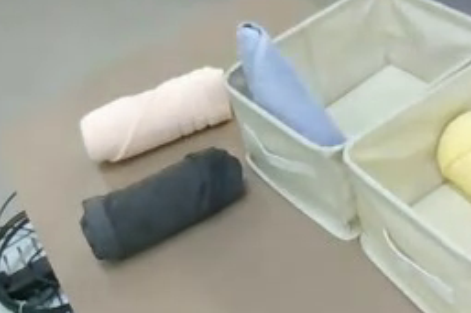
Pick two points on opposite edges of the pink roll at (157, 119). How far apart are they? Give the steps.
Real size ≈ 7.8 cm
Endpoints: (147, 92), (166, 143)
Size in pixels = √((166 − 147)² + (143 − 92)²) = 54 px
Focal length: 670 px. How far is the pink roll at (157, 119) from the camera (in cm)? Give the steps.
Depth = focal length × real size ÷ size in pixels = 670 × 7.8 ÷ 54 = 96.8 cm
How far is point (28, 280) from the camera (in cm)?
99.5
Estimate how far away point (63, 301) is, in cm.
98.6
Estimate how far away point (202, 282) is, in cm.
77.3
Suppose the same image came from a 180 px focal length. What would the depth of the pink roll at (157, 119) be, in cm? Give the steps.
Depth = focal length × real size ÷ size in pixels = 180 × 7.8 ÷ 54 = 26.0 cm
